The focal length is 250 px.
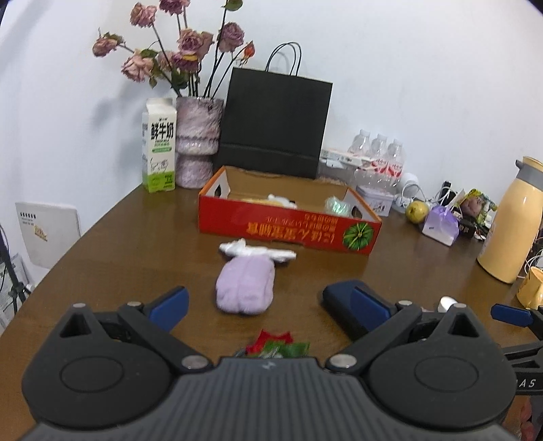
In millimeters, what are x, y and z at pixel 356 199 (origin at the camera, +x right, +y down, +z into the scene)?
(201, -63, 560)

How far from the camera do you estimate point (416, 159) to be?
751 millimetres

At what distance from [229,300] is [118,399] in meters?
0.217

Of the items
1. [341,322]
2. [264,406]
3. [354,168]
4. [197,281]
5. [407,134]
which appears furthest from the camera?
[407,134]

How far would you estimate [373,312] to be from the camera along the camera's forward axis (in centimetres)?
10.8

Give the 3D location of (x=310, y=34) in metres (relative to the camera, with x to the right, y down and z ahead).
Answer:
(0.118, -0.555, 0.571)

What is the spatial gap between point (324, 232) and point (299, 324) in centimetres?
19.5

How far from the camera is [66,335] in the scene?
0.063 m

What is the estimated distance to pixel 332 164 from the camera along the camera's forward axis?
2.070 ft

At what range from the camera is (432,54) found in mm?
581

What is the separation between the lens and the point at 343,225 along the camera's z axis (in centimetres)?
42.7

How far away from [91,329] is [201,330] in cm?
20.1

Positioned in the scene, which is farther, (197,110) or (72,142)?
(72,142)

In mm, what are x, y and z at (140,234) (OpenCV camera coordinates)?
(-226, 14, 402)

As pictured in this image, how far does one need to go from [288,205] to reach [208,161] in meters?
0.265

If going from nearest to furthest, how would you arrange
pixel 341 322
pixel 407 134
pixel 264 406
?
pixel 264 406 → pixel 341 322 → pixel 407 134

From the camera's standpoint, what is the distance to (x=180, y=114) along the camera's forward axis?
1.802 feet

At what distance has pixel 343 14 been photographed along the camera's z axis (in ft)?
1.764

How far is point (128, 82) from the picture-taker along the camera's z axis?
0.591 meters

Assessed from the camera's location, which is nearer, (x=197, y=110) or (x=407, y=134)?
(x=197, y=110)

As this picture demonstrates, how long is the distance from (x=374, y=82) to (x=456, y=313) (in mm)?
777

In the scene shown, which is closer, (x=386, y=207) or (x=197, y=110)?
(x=197, y=110)

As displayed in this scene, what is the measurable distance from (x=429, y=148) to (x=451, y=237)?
0.360 meters
